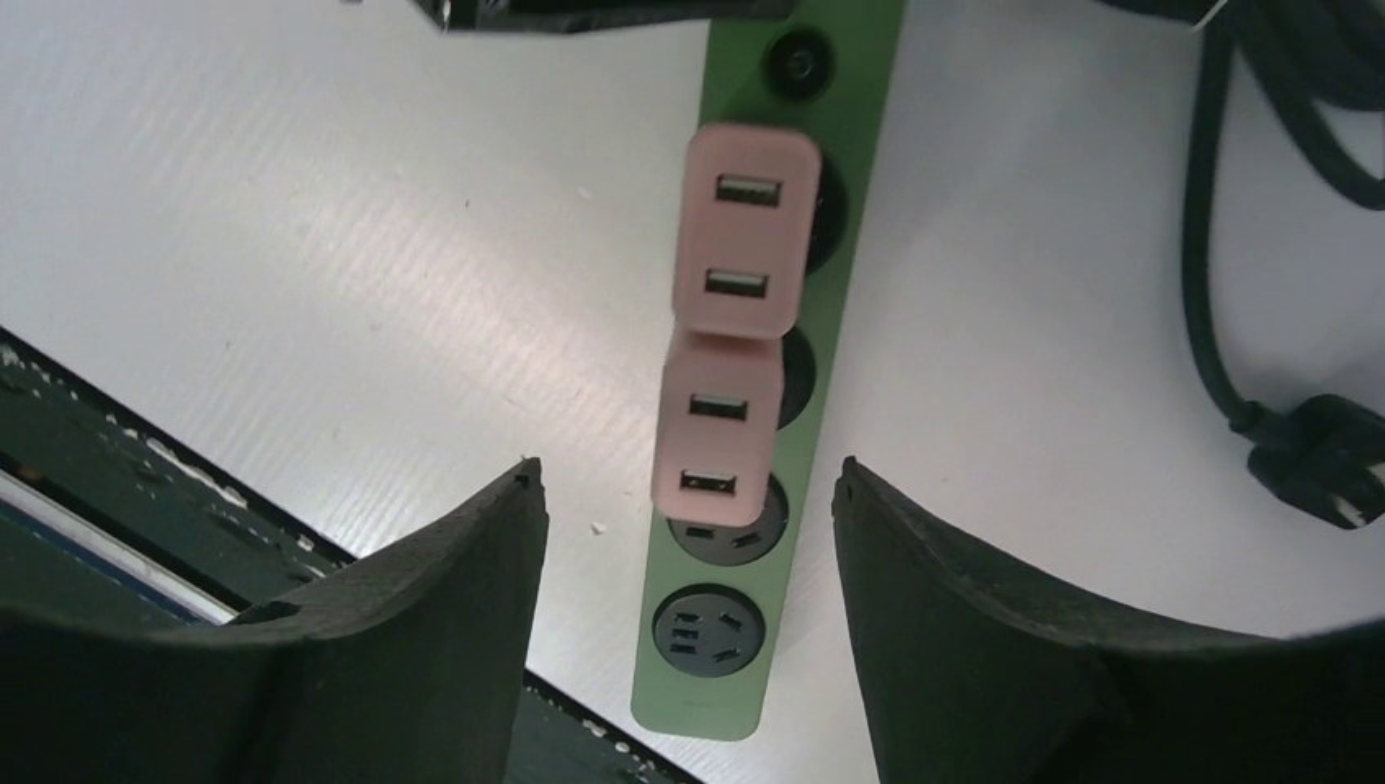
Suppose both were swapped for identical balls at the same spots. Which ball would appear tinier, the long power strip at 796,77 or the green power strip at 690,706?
The green power strip
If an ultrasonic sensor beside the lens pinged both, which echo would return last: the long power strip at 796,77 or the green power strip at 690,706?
The green power strip
